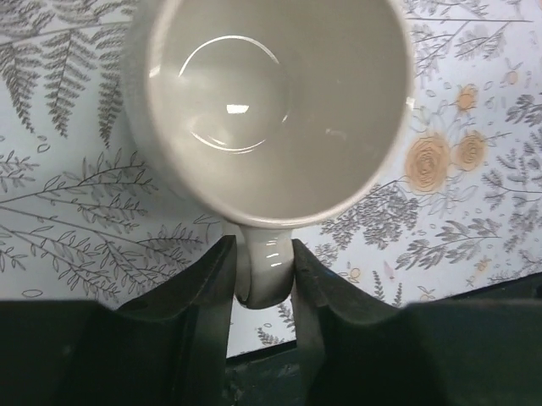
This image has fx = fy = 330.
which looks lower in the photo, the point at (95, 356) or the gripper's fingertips the point at (95, 356)
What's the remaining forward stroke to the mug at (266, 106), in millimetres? 57 mm
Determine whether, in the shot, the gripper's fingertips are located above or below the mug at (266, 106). below
